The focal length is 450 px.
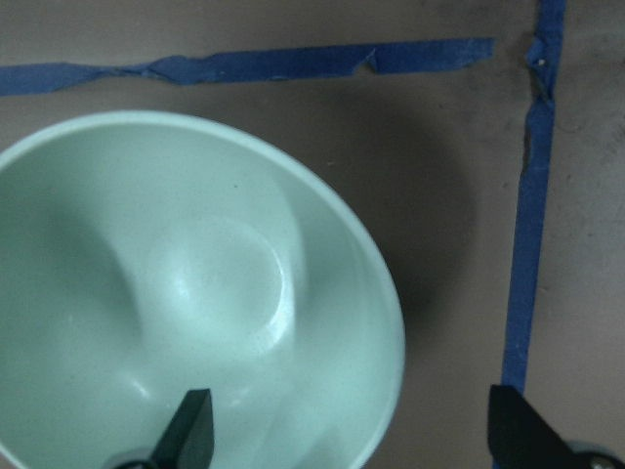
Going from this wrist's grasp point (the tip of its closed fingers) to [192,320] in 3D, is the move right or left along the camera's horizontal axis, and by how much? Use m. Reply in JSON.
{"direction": "left", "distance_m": 0.061}

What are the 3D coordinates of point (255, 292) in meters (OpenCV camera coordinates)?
(-0.024, 0.024, 0.175)

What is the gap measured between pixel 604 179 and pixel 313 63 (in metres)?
0.111

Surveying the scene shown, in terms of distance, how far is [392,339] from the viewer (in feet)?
0.416

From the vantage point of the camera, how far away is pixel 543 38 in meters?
0.148

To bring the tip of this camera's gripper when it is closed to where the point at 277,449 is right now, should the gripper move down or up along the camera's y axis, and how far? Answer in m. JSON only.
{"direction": "down", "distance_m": 0.019}

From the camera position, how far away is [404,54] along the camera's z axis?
152mm

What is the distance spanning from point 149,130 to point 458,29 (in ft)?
0.340

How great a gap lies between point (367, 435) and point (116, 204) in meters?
0.114

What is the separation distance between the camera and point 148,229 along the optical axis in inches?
6.65

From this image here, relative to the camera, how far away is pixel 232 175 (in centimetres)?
15.3

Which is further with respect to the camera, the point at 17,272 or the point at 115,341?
the point at 115,341

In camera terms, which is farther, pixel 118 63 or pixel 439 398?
pixel 439 398

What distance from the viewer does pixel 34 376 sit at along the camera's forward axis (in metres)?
0.157

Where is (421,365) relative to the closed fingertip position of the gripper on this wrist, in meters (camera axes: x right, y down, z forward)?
(0.032, -0.005, 0.026)

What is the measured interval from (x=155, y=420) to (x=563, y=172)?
0.587 feet

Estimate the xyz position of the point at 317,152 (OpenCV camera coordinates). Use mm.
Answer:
(0, -28, 162)

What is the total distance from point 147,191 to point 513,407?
0.135 m

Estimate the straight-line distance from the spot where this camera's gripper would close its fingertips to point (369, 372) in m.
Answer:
0.023

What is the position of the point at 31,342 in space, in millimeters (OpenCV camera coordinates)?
(-100, 39, 157)

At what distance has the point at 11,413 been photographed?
5.77 inches

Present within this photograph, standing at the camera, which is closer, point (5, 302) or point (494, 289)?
point (5, 302)

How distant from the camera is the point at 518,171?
6.35 inches

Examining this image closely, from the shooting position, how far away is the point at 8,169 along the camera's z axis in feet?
0.392

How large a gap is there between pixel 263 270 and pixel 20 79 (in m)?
0.110
